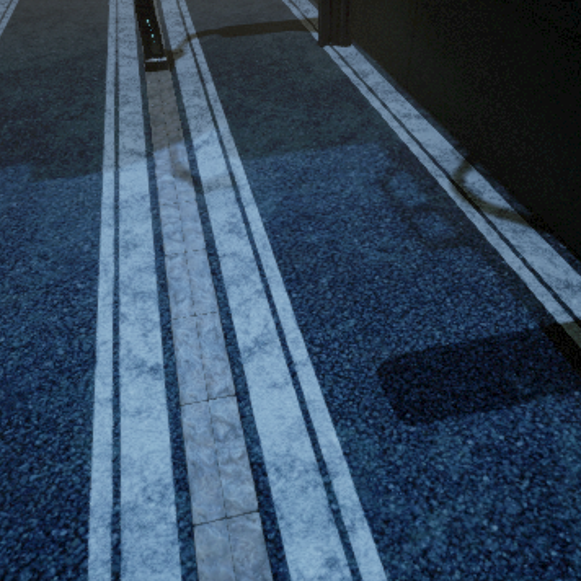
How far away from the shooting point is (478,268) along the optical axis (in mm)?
6568

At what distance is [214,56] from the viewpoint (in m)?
12.7

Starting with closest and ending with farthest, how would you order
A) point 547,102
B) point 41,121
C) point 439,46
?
point 547,102 → point 439,46 → point 41,121

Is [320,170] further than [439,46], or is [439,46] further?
[439,46]

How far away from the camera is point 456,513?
4.17 m

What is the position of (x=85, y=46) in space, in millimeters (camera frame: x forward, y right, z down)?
(13560, -5114, -6013)

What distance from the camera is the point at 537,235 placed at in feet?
23.1

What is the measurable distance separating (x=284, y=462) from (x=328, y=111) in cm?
751

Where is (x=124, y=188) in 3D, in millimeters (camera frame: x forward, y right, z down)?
(8270, -2579, -1548)

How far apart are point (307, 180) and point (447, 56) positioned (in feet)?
10.8

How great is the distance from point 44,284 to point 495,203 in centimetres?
624

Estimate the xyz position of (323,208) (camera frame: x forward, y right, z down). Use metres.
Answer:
(7.70, 0.48, -1.16)

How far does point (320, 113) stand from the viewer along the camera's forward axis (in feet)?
33.3

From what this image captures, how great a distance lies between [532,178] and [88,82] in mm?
9329

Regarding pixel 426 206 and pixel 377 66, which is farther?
pixel 377 66

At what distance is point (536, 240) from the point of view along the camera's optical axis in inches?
274

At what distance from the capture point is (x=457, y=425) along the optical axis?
482 cm

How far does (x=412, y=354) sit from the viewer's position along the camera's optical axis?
18.1 ft

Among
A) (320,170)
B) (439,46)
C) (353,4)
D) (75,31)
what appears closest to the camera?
(320,170)

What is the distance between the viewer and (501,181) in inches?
320

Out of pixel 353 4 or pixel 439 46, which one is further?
pixel 353 4

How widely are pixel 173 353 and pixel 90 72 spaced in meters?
9.15

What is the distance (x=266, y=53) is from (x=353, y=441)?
1072cm
